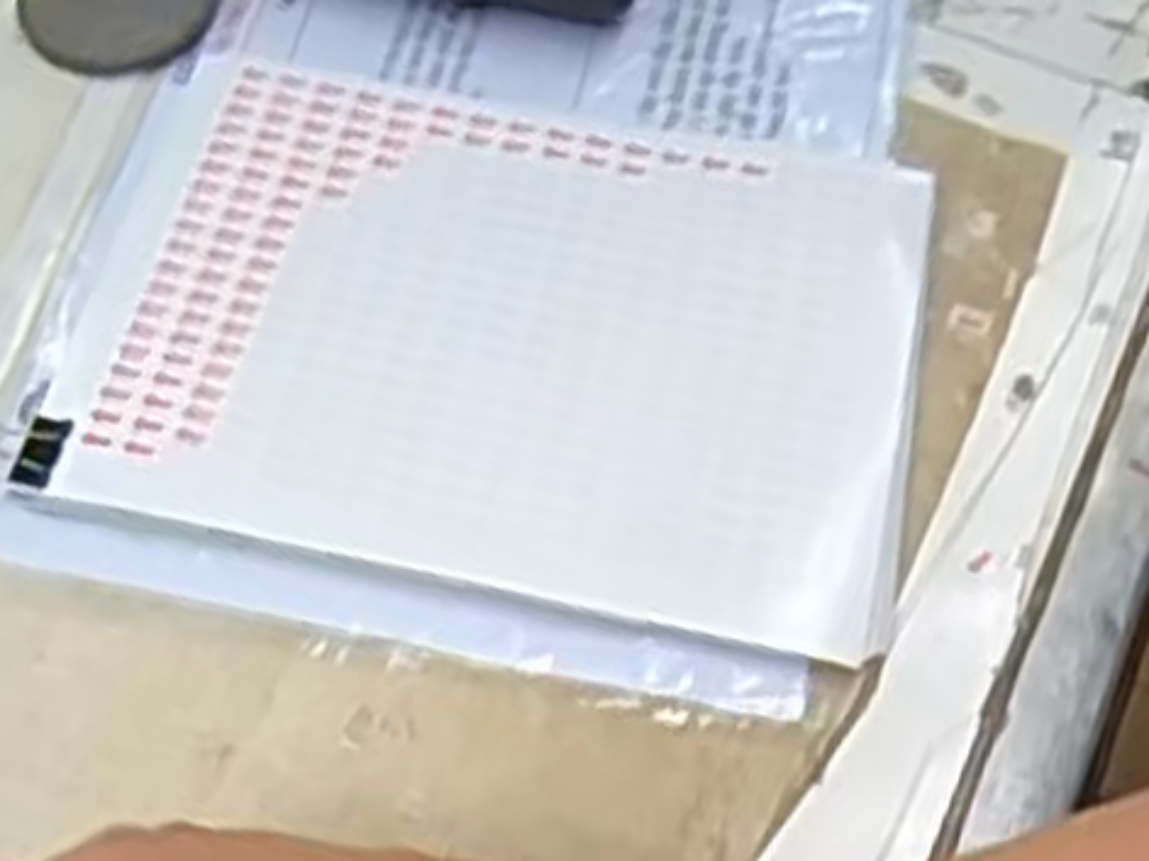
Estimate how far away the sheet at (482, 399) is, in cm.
47.9
